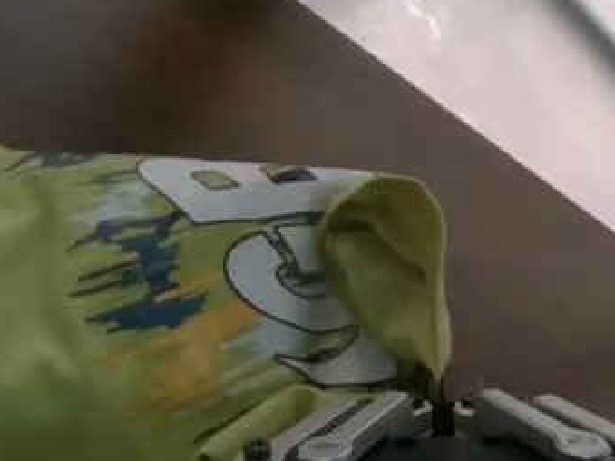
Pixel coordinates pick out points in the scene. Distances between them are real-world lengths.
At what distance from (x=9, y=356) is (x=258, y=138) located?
20.1 cm

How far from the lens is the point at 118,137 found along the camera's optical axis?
1.044 ft

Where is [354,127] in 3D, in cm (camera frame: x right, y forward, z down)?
(3.7, 45.8, -7.8)

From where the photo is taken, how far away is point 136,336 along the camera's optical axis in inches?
9.80

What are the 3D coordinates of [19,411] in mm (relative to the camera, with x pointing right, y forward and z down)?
(-94, 217, 60)

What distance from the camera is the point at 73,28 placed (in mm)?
341

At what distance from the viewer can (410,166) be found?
0.480 meters

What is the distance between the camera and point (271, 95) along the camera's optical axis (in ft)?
1.362

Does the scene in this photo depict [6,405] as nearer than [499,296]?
Yes

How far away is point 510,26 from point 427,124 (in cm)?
31.7

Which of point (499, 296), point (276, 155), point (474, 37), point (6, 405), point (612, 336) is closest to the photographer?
point (6, 405)

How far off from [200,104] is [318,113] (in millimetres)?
101

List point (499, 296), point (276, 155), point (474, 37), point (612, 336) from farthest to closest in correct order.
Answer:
point (474, 37), point (612, 336), point (499, 296), point (276, 155)

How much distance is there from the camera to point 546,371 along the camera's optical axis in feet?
1.438

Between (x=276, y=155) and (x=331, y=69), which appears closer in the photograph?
(x=276, y=155)

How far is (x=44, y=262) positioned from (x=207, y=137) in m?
0.131

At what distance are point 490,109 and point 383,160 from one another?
0.467 metres

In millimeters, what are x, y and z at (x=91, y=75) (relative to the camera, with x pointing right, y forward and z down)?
(-108, 330, -79)

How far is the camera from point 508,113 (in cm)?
85.5

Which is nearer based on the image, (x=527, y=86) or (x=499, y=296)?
(x=499, y=296)

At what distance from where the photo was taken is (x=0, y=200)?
10.19 inches

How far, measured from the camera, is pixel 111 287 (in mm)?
256

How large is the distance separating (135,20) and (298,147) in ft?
0.393
